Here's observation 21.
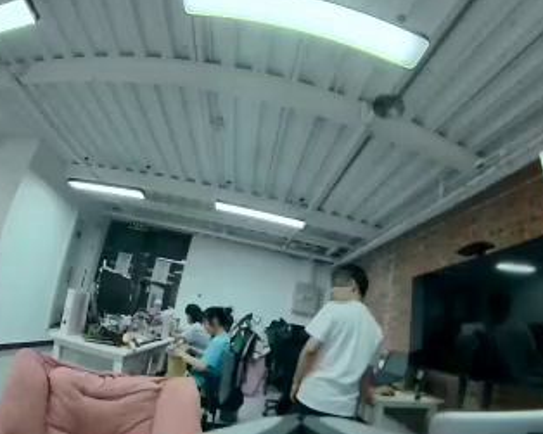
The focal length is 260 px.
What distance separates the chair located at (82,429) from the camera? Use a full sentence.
The range from the camera to the chair located at (82,429) is 1.7 ft.

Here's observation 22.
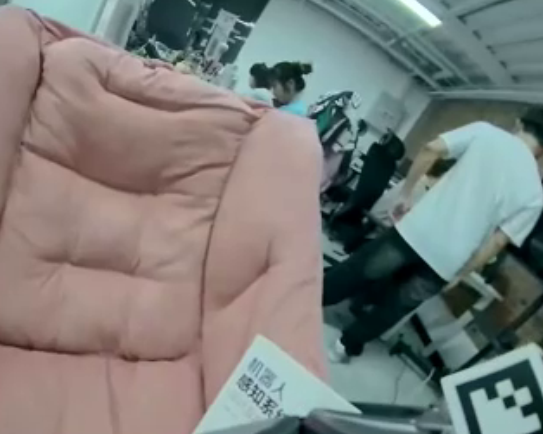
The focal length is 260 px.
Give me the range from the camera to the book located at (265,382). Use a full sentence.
The distance from the camera to the book located at (265,382) is 0.9 ft.

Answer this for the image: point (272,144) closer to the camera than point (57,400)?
No

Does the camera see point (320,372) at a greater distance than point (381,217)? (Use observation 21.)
No

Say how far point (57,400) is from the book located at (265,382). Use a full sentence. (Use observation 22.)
The book located at (265,382) lies at a distance from point (57,400) of about 1.0 ft.

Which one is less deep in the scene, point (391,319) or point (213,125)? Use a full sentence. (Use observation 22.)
Between point (213,125) and point (391,319), the nearer to the camera turns out to be point (213,125).

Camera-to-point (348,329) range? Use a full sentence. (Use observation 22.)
The camera sees point (348,329) at a depth of 3.9 ft.

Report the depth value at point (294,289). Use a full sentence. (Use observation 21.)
Point (294,289) has a depth from the camera of 15.1 ft.

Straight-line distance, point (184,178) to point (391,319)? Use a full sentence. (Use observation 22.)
The distance separating point (184,178) and point (391,319) is roughly 3.5 ft.

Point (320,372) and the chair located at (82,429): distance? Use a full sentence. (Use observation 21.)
Between point (320,372) and the chair located at (82,429), the distance is 3.6 ft.

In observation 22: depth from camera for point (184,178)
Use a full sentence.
The camera sees point (184,178) at a depth of 1.5 ft.

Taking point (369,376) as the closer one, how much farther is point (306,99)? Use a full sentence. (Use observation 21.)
Seen from the camera, point (306,99) lies further off than point (369,376) by about 2.7 ft.

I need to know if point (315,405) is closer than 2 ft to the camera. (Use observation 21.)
No

